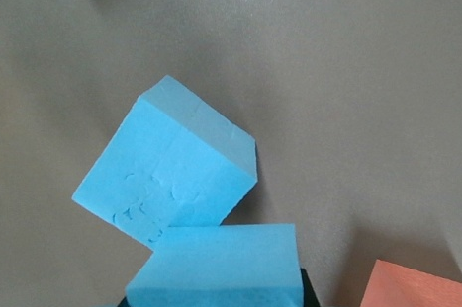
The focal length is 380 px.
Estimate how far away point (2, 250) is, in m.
0.245
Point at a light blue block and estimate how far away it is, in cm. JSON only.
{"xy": [177, 166], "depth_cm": 16.7}
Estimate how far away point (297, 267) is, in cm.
13.2
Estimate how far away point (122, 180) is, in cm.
16.8
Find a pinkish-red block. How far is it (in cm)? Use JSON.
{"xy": [401, 294], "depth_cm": 19.4}
